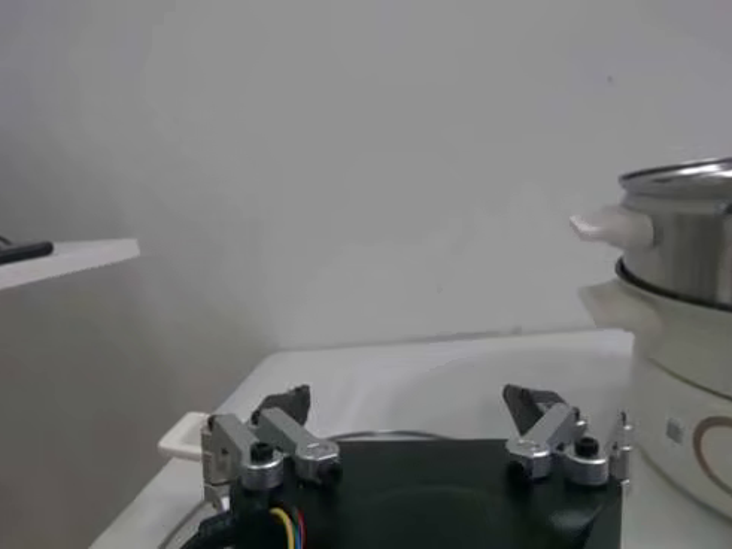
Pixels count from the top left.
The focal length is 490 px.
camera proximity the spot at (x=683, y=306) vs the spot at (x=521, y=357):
the spot at (x=683, y=306)
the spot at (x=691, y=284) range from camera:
28.4 cm
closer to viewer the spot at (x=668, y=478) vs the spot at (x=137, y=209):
the spot at (x=668, y=478)
